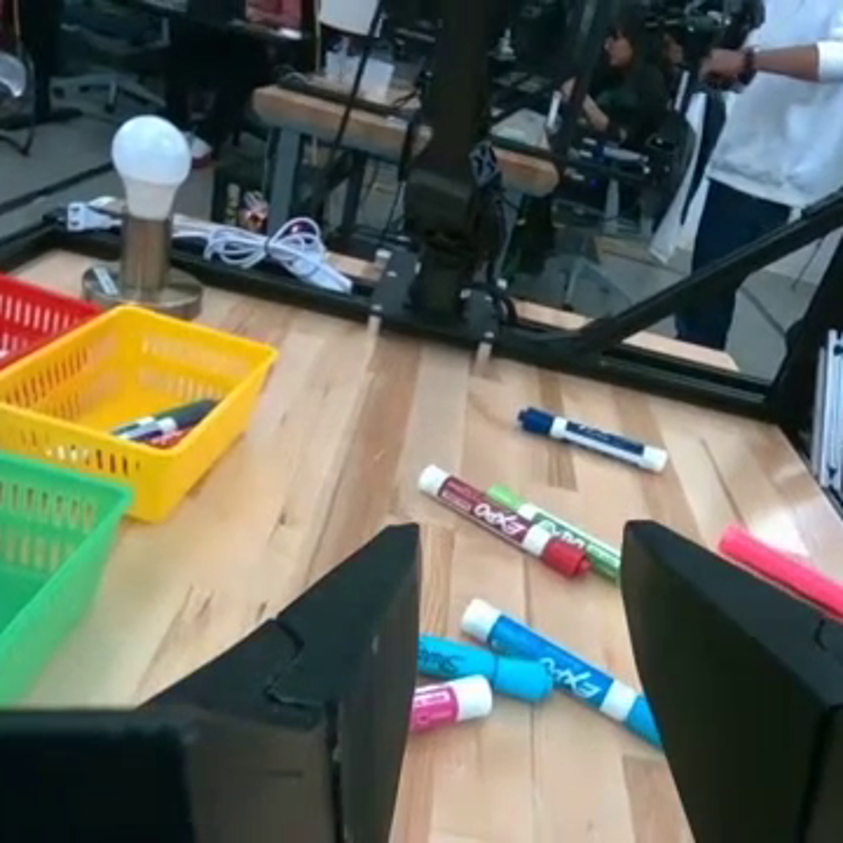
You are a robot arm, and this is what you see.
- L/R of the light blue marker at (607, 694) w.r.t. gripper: Right
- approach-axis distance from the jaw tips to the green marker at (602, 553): 319mm
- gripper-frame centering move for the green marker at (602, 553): 78mm right, 178mm down
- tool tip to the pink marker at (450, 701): 251mm
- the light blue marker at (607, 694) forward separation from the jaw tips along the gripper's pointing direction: 204mm
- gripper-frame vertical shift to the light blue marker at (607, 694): 190mm down
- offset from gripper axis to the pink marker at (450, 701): 15mm left, 175mm down
